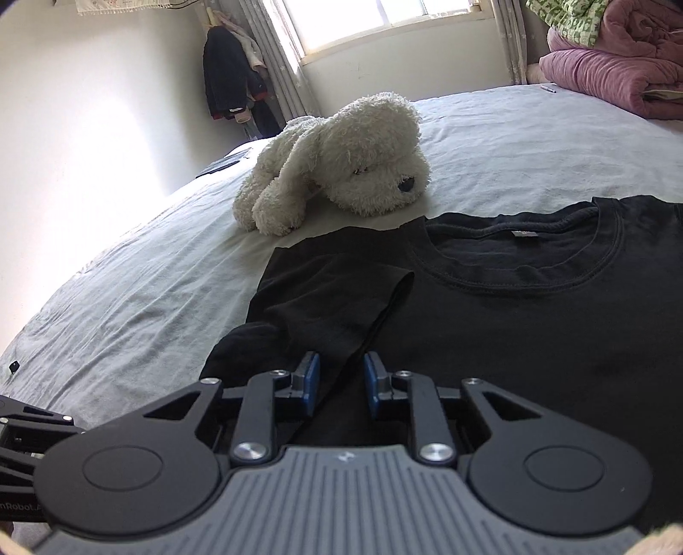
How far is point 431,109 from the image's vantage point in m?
0.75

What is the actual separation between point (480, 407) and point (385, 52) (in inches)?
91.05

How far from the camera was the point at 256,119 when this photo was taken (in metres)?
2.11

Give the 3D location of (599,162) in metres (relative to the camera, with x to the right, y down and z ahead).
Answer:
(0.292, -0.138, 0.252)

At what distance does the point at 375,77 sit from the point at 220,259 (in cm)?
209.2

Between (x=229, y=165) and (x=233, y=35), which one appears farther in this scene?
(x=233, y=35)

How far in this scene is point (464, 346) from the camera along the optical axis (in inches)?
5.81

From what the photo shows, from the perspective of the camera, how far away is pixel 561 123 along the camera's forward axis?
0.40 meters

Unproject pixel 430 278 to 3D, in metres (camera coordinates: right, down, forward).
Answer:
(0.055, -0.003, 0.198)

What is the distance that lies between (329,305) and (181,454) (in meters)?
0.15

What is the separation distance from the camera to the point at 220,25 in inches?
64.65

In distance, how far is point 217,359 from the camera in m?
0.16

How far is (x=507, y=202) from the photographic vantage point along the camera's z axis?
0.24 m

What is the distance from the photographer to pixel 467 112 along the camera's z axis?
0.60 meters

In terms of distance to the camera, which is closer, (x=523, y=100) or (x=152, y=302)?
(x=152, y=302)

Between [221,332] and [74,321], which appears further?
[74,321]

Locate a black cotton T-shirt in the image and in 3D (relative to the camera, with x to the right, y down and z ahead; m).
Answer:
[534,325], at (0.097, 0.021, 0.140)

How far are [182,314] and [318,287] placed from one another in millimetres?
147
